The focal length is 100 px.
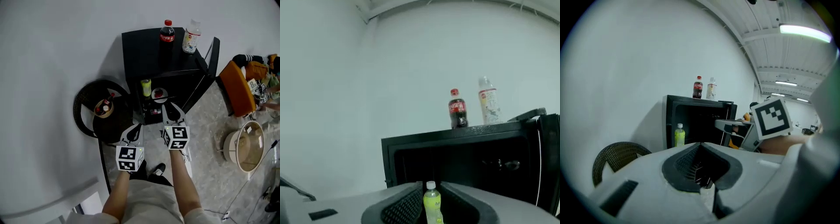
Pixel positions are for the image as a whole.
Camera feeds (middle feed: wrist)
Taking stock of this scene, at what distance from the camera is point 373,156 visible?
2.207ft

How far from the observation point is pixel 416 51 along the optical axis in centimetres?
82.4

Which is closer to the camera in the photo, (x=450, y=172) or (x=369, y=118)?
(x=450, y=172)

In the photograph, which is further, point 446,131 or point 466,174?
point 466,174

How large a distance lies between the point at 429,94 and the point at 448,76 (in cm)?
19.0

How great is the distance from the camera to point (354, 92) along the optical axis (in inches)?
34.15

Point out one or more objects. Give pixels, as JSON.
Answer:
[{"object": "door", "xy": [550, 161]}]

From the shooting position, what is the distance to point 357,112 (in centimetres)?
80.9

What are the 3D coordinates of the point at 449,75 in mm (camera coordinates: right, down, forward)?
(200, -265, 684)

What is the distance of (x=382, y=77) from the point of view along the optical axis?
33.01 inches

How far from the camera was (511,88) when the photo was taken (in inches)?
21.33

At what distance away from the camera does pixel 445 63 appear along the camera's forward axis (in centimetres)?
71.8

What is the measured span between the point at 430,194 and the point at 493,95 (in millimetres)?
378

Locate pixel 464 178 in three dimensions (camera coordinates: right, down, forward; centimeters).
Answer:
(22.4, 32.8, 40.0)

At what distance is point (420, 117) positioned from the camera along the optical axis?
65.9cm

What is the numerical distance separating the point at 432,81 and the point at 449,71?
0.469 feet

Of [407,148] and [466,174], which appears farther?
[466,174]

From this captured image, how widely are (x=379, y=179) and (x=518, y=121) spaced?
33.25 inches
